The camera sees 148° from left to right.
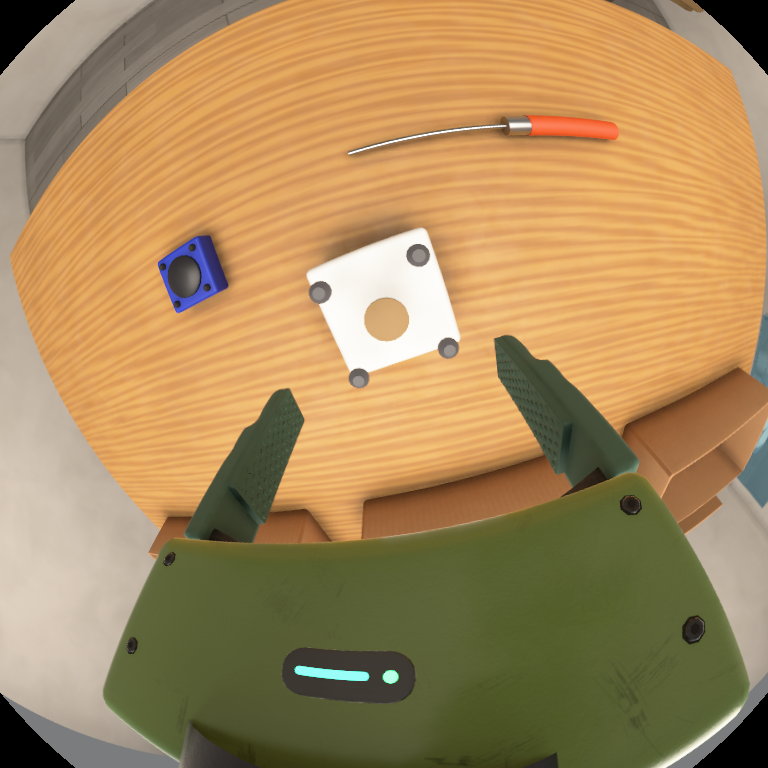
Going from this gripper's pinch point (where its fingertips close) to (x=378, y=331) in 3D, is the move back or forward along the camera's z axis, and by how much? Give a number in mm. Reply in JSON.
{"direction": "forward", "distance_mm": 86}

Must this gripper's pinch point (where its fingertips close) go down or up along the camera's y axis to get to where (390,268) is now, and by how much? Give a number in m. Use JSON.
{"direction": "up", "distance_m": 0.104}

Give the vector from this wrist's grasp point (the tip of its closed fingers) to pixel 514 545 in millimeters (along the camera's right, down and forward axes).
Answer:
(16, 25, -109)

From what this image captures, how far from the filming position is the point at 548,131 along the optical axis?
0.742ft

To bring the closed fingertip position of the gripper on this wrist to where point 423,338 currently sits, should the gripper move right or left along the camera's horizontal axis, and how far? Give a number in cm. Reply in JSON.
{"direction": "right", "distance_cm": 3.4}

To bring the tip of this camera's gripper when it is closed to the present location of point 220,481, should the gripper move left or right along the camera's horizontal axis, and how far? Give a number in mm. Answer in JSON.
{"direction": "left", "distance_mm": 62}

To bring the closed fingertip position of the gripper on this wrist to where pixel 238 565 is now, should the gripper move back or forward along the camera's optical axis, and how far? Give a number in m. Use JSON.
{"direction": "back", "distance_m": 0.101}

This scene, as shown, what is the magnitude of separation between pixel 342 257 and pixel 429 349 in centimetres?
12.3

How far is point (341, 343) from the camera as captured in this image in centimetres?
28.9

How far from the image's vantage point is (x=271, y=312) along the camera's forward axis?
0.363 m

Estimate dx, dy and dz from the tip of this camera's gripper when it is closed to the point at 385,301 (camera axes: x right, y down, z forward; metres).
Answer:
(-0.003, -0.062, 0.076)

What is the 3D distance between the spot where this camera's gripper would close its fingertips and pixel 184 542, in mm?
114

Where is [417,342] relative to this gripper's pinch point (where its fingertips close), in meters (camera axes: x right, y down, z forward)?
(0.029, -0.040, 0.143)

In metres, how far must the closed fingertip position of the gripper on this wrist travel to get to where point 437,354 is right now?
0.258

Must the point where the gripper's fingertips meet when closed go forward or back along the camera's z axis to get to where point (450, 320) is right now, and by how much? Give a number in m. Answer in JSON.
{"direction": "forward", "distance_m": 0.132}

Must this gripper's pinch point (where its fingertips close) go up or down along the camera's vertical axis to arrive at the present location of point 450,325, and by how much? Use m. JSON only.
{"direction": "up", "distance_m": 0.056}

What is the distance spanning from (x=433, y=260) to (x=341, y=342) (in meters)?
0.118

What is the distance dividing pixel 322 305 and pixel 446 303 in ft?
0.386

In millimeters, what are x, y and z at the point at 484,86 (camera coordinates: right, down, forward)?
(124, -367, 218)

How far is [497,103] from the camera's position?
0.753ft
